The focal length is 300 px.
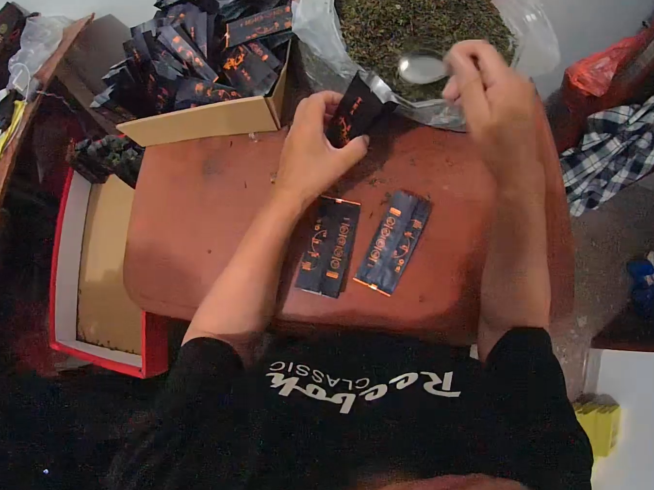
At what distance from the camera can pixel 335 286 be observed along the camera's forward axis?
375mm

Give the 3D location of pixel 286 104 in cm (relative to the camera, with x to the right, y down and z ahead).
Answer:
(-6.2, -22.2, 43.4)

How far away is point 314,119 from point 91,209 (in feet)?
2.308

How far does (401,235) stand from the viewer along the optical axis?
38.2cm

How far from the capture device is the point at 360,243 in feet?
1.299

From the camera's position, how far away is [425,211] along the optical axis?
0.389 metres

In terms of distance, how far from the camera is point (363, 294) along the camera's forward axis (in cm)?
38.8

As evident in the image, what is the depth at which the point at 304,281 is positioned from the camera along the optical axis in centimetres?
37.6

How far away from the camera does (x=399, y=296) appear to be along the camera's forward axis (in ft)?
1.260

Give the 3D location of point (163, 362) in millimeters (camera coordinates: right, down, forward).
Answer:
(-283, 210, 438)

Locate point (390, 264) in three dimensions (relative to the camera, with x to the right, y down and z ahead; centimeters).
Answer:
(8.3, 2.6, 38.5)

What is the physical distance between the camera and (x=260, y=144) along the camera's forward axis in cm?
43.3

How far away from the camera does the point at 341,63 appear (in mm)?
331
